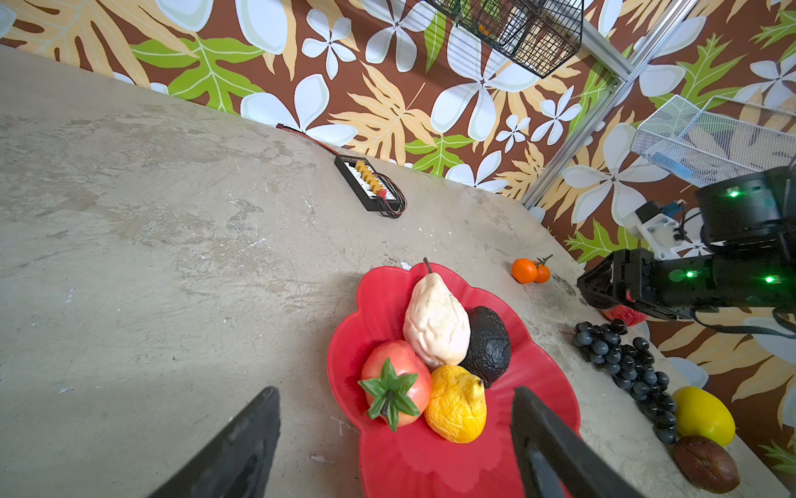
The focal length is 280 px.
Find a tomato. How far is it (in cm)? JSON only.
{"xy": [396, 351], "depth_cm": 22.8}
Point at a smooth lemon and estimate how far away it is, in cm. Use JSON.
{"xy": [454, 412], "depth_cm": 23.0}
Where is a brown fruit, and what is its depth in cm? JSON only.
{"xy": [706, 462], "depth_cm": 33.1}
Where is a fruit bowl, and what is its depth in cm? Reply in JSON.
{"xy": [410, 464], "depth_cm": 22.3}
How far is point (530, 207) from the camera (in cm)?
93.7
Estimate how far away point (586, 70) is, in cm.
70.0
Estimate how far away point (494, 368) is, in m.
0.277
